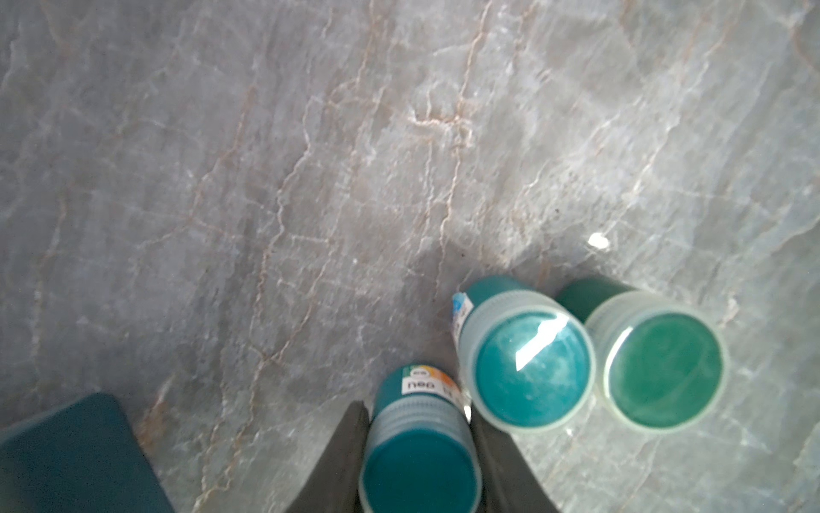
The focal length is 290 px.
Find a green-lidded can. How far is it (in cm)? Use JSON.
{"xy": [659, 346], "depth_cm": 7.4}
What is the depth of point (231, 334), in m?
0.105
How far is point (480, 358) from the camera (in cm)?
7.3
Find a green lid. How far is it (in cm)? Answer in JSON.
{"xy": [397, 478], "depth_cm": 7.2}
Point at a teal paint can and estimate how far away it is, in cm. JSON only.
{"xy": [522, 343], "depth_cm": 7.3}
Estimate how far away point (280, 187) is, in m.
0.099
